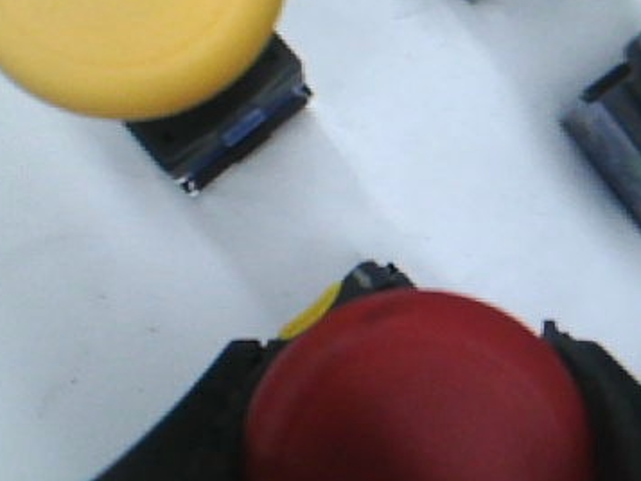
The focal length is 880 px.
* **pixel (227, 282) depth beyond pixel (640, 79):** 3.6 centimetres
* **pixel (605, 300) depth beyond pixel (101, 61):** 7.5 centimetres
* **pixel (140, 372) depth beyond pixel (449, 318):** 7.9 centimetres
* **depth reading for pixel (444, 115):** 17.9 centimetres
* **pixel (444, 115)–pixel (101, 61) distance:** 9.1 centimetres
